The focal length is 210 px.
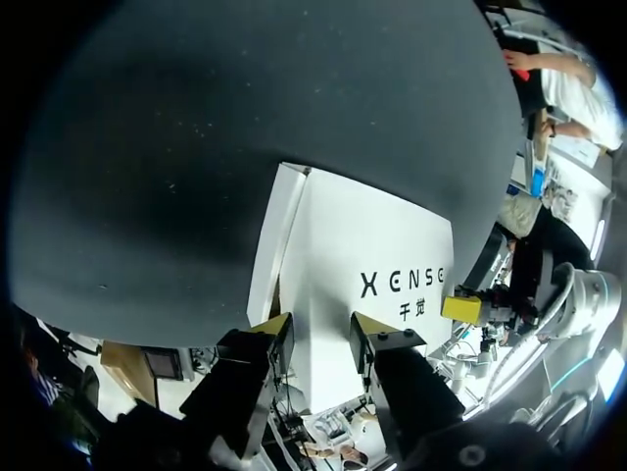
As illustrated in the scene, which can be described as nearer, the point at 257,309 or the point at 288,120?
the point at 288,120

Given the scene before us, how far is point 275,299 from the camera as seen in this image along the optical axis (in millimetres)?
140

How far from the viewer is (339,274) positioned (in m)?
0.117

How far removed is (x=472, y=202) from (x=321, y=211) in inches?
14.28

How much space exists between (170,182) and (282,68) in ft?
0.344

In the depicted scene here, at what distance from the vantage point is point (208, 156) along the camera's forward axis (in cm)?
10.8

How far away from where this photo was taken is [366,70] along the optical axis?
0.123 metres

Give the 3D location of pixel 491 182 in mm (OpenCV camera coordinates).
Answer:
(385, -138, 339)

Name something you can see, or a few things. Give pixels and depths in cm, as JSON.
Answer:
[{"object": "white lid", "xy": [372, 235], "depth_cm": 13.4}]

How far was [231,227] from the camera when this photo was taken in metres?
0.139

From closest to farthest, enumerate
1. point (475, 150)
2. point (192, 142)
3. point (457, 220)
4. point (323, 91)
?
point (192, 142), point (323, 91), point (475, 150), point (457, 220)

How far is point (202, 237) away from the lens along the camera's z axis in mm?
131

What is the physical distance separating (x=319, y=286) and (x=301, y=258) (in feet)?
0.060

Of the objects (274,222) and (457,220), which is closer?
(274,222)

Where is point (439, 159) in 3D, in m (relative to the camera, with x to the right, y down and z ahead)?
(0.146, -0.103, 0.213)

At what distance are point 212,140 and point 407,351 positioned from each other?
0.152 m

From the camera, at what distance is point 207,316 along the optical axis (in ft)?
0.531

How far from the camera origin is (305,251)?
110mm
